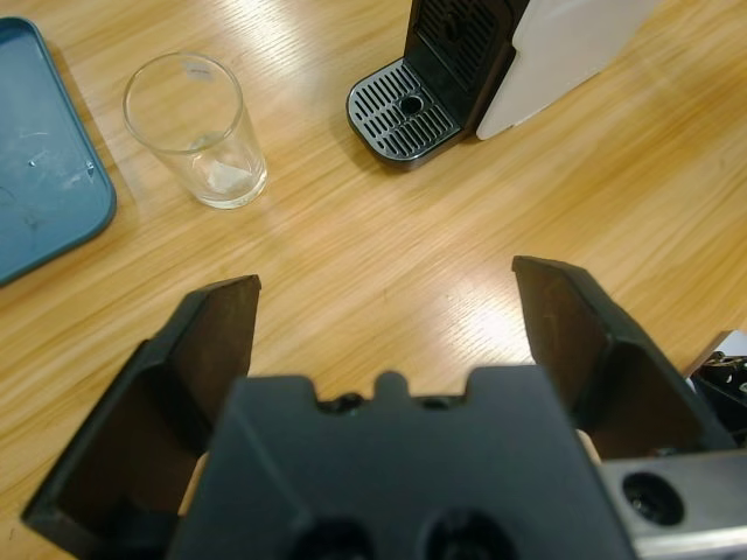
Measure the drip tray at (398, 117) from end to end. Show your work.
True span ≈ 8.6 cm
Endpoints: (366, 78), (430, 157)
Span in pixels = √((430 - 366)² + (157 - 78)²) = 102 px
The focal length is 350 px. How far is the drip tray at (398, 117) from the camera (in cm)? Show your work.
Distance = focal length · true span / span in pixels = 350 · 8.6 / 102 = 29.5 cm
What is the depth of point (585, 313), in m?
0.084
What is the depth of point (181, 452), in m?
0.082
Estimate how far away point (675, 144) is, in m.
0.347
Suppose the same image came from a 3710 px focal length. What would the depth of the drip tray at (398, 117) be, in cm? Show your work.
Distance = focal length · true span / span in pixels = 3710 · 8.6 / 102 = 312.8 cm
